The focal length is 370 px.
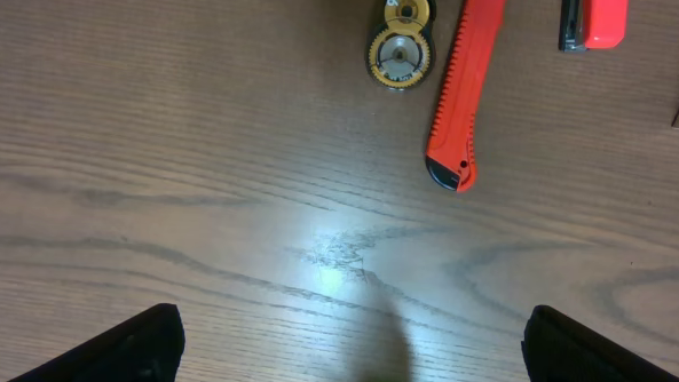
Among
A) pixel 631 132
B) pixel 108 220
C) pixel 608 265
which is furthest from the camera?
pixel 108 220

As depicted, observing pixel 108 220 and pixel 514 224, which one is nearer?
pixel 514 224

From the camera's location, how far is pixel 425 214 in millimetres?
279

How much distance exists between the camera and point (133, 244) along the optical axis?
30.6 cm

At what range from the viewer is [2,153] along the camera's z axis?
0.300m

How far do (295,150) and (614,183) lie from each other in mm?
233

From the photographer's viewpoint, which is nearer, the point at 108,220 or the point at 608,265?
the point at 608,265

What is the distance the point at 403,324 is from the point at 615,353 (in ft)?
0.808

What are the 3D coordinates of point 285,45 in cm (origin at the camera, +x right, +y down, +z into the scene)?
(-3.8, -10.3, 26.4)

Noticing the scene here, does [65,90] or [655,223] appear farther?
[65,90]

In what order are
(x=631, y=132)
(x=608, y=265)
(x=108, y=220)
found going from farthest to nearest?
(x=108, y=220) > (x=608, y=265) > (x=631, y=132)

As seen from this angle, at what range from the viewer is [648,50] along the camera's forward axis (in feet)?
0.796

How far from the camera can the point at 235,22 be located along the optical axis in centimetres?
26.3

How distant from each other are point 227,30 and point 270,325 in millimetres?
231

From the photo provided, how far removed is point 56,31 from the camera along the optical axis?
0.276 meters

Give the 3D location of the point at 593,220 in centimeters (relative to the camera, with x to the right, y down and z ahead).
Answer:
(18.8, 2.2, 26.8)

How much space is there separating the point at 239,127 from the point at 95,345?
0.732 feet

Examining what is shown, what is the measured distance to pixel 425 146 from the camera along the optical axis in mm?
269

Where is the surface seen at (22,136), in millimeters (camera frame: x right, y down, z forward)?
(-249, -43, 295)

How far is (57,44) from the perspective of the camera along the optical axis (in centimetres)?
27.8

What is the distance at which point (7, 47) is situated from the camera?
282mm

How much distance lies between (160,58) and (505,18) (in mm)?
244

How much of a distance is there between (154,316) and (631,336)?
1.142ft
